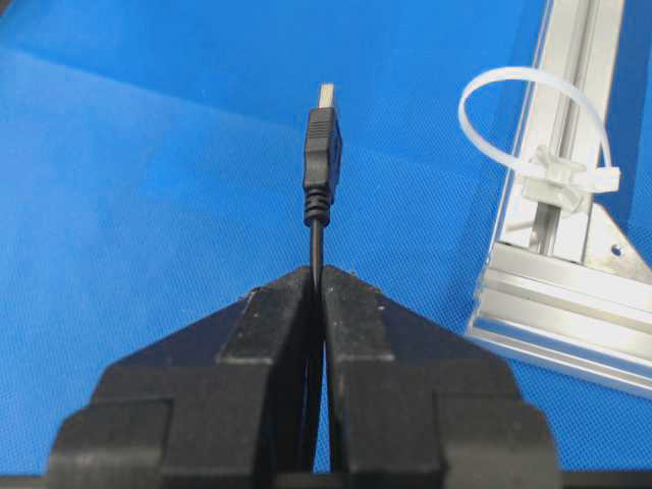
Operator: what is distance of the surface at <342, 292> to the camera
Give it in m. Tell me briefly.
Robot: Measured from the camera, the surface at <342, 292> is 0.122 m away.
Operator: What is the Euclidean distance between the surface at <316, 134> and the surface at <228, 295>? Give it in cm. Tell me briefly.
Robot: The real-world distance between the surface at <316, 134> and the surface at <228, 295> is approximately 10.5 cm.
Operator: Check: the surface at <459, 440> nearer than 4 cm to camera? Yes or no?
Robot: No.
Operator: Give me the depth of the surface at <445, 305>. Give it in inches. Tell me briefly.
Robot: The camera is separated from the surface at <445, 305> by 9.9 in.
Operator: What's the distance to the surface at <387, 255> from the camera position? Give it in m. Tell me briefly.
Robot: The estimated depth of the surface at <387, 255> from the camera is 0.262 m.
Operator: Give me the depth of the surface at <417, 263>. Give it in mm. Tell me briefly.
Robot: Looking through the camera, the surface at <417, 263> is about 260 mm away.
